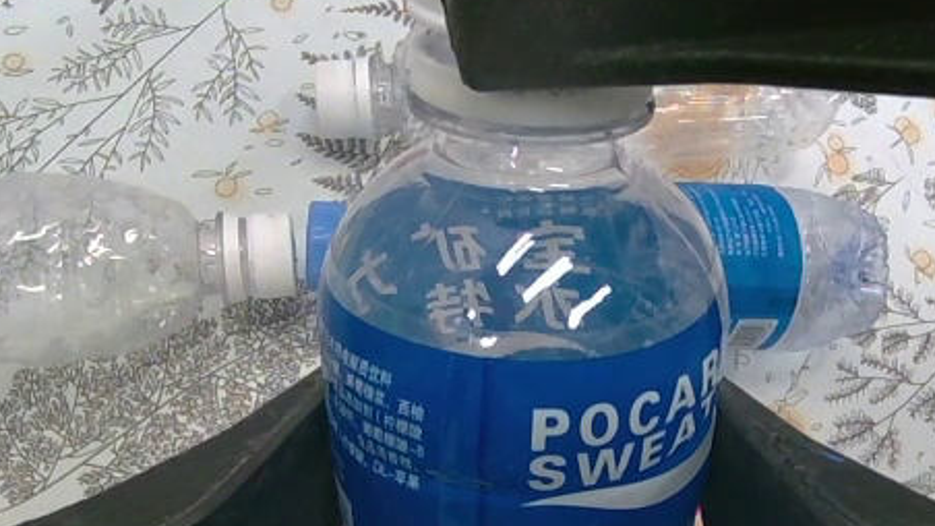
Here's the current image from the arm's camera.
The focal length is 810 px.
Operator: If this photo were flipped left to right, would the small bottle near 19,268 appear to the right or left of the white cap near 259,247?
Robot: right
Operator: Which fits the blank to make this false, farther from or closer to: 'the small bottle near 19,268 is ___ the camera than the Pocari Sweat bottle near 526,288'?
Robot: closer to
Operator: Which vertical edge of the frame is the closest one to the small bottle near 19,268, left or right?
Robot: left
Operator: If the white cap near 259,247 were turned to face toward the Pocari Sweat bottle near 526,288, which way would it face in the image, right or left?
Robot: right
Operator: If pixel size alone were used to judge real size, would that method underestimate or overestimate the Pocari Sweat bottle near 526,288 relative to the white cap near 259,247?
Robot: overestimate
